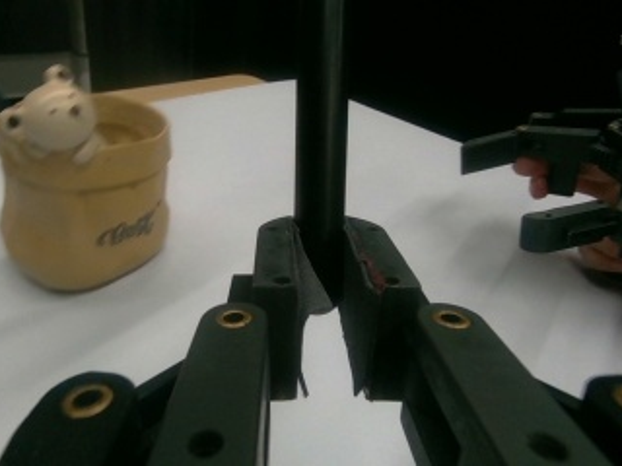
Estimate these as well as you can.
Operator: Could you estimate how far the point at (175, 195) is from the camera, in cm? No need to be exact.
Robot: 30 cm
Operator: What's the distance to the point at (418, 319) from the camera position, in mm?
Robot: 73 mm
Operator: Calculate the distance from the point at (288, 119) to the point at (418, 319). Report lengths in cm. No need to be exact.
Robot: 44 cm
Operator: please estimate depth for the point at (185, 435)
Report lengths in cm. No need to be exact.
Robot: 5 cm
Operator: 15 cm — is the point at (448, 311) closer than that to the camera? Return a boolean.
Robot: true
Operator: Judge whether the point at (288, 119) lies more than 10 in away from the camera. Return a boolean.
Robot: true
